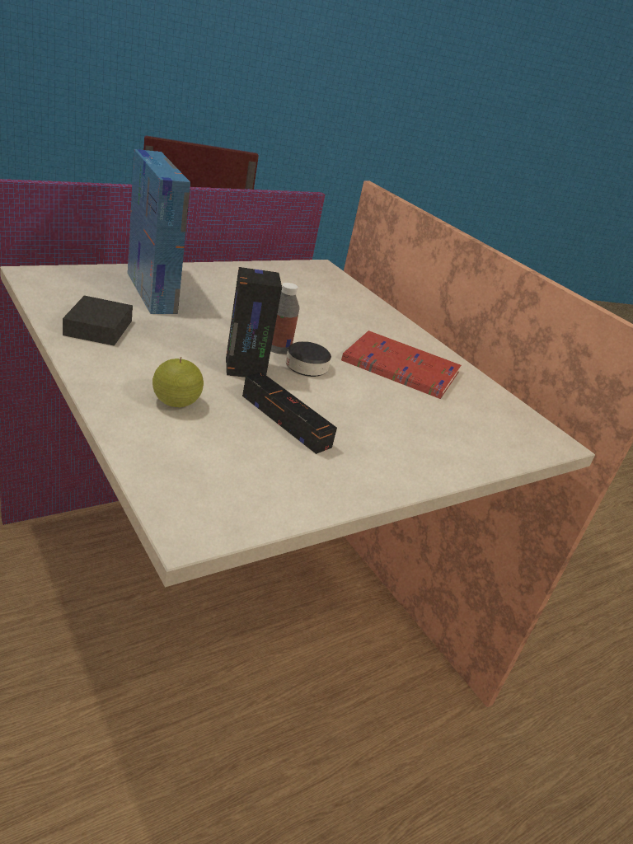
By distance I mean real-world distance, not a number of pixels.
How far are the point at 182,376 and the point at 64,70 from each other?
2916 mm

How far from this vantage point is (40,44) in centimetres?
323.0

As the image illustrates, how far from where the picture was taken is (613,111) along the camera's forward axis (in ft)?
13.15

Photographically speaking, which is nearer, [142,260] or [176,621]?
[142,260]

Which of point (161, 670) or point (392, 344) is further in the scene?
point (161, 670)

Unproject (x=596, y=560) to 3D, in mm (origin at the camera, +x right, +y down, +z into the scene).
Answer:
(940, 467, 2319)

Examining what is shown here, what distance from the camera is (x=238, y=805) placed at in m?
1.41

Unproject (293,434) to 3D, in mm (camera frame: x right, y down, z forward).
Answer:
(-39, 21, 1133)

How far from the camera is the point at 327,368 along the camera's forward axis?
1.33 metres

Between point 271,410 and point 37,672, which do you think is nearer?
point 271,410

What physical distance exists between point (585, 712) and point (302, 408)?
48.74 inches

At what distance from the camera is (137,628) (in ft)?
5.67

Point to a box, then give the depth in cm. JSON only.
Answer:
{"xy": [157, 230], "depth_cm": 131.6}

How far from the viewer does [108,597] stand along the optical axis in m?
1.79

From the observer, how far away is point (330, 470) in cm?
107.5

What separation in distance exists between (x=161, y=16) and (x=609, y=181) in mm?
2757

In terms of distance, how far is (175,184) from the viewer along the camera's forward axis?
128.2 centimetres

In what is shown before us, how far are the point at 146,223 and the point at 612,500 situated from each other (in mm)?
2073
